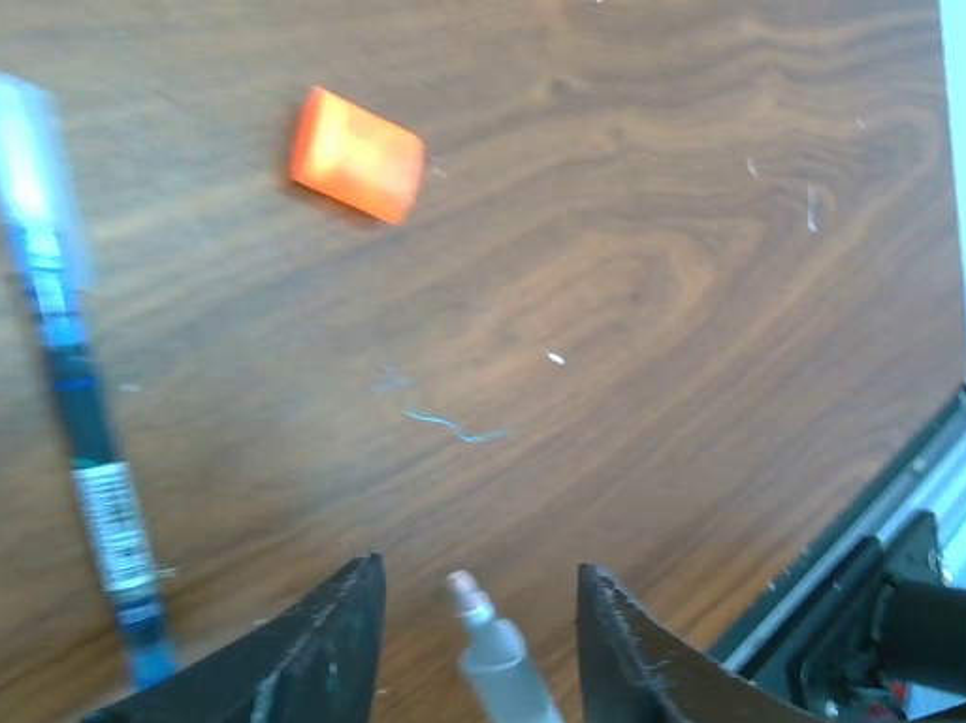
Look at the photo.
Q1. tcp to the orange cap @ (358, 159) along the approach axis, how far
A1. roughly 113 mm

Q2. How big is the gap between the gripper tips and the blue pen @ (10, 112)?
A2. roughly 139 mm

Q3. Please report the left/right offset of the orange cap @ (358, 159) from the gripper.
A3. left 35 mm

